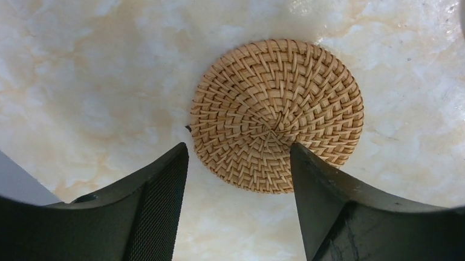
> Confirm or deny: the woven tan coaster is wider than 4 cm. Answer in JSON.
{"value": true}
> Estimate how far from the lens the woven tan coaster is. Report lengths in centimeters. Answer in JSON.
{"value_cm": 14.1}
